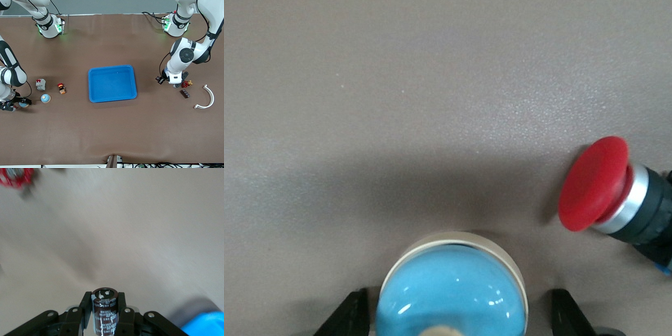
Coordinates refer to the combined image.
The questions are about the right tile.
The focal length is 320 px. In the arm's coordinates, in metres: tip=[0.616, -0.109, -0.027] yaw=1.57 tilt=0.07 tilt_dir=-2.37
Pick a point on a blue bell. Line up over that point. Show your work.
Blue bell: at (453, 306)
Spot straight below the gripper: (460, 296)
Error right in the picture ≈ 0.004 m
Error up in the picture ≈ 0.020 m (measured parallel to the ground, though from here the point appears below the landing spot)
Picture right, in the arm's axes = (cos(yaw), sin(yaw)) = (cos(1.57), sin(1.57)) = (0.001, 1.000)
Picture up, in the arm's axes = (-sin(yaw), cos(yaw)) = (-1.000, 0.001)
Move = error right * picture right + error up * picture up = 0.004 * (0.001, 1.000) + 0.020 * (-1.000, 0.001) = (-0.020, 0.004) m
Goal = tip + move = (0.616, -0.109) + (-0.020, 0.004) = (0.596, -0.105) m
Length of the move = sqrt((-0.020)^2 + 0.004^2) = 0.02040 m
Lined up already (within 0.02 m)? 0.02040 >= 0.02, so no
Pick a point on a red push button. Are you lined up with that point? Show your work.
Red push button: at (642, 213)
Spot straight below the gripper: (460, 296)
Error right in the picture ≈ 0.068 m
Error up in the picture ≈ 0.052 m
Picture right, in the arm's axes = (cos(yaw), sin(yaw)) = (cos(1.57), sin(1.57)) = (0.001, 1.000)
Picture up, in the arm's axes = (-sin(yaw), cos(yaw)) = (-1.000, 0.001)
Move = error right * picture right + error up * picture up = 0.068 * (0.001, 1.000) + 0.052 * (-1.000, 0.001) = (-0.052, 0.068) m
Goal = tip + move = (0.616, -0.109) + (-0.052, 0.068) = (0.564, -0.041) m
Length of the move = sqrt((-0.052)^2 + 0.068^2) = 0.086 m
Lined up (within 0.02 m)? 0.086 >= 0.02, so no
